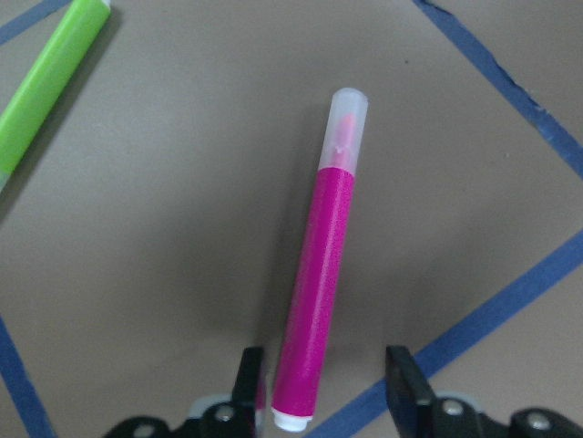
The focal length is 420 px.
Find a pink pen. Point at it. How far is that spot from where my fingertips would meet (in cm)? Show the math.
Where the fingertips would meet: at (324, 371), depth ~ 16.0 cm
Pink pen: at (316, 278), depth ~ 16.0 cm
Forward = object depth - fingertip depth = 16.0 - 16.0 = 0.0 cm
Right of the fingertips ~ -0.3 cm
Down from the fingertips ~ -3.5 cm
Total distance = sqrt(forward**2 + right**2 + down**2) = sqrt(0.0**2 + (-0.3)**2 + (-3.5)**2) = 3.5 cm
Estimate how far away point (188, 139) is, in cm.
19.1
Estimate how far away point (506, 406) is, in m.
0.15
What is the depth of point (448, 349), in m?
0.16
